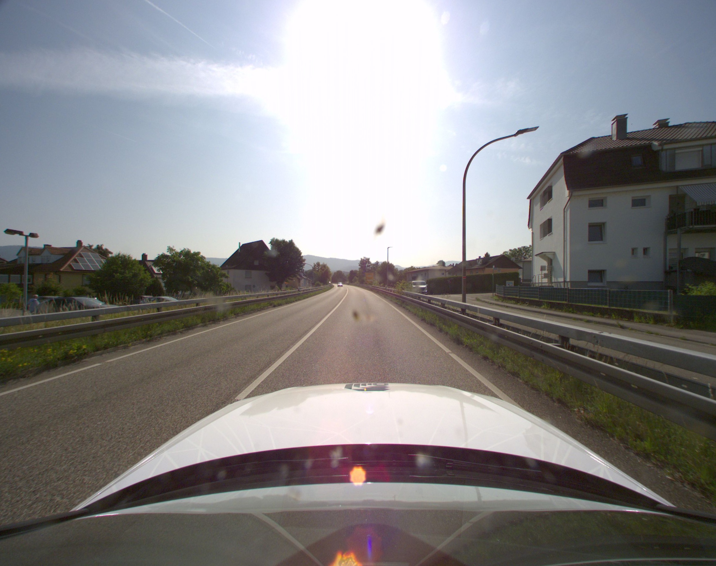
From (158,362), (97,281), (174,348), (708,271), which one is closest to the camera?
(158,362)

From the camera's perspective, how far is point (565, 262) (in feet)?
62.1

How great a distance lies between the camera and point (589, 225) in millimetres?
21443

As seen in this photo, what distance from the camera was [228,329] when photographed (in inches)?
369

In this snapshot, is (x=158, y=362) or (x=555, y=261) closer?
(x=158, y=362)

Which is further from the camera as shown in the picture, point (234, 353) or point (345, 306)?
point (345, 306)

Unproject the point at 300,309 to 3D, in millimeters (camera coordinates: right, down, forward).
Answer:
(-3678, 1641, 15807)

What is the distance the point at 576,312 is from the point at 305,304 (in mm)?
16803

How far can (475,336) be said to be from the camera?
632 centimetres

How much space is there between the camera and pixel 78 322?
6430mm

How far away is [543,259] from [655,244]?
7864 mm

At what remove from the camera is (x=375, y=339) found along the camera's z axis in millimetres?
7134

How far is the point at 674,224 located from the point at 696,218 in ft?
3.48

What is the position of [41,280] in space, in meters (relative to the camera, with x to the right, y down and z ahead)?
(-45.11, -0.16, 37.60)

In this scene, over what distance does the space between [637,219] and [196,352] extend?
24547 millimetres

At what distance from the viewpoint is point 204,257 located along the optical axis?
25898 mm

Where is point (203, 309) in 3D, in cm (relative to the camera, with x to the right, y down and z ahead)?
(-610, 105, 1025)

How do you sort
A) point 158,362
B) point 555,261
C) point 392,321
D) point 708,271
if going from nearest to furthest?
point 158,362 → point 392,321 → point 708,271 → point 555,261

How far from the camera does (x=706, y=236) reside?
15.9 meters

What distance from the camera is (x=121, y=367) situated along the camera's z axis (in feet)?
16.8

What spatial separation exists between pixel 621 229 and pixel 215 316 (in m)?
24.1

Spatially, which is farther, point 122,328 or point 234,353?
point 122,328

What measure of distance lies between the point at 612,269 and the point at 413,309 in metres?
14.7
